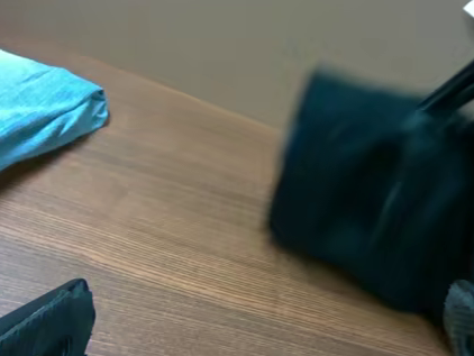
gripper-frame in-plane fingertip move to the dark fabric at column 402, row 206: right 10.8 centimeters and down 8.8 centimeters
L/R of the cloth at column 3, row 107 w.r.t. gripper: left
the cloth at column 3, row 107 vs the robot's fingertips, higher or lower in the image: higher
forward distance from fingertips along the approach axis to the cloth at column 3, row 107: 25.6 centimeters
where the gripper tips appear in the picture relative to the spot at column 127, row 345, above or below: above
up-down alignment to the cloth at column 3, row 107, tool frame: down 2.4 centimeters
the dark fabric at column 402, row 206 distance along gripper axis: 18.6 centimeters
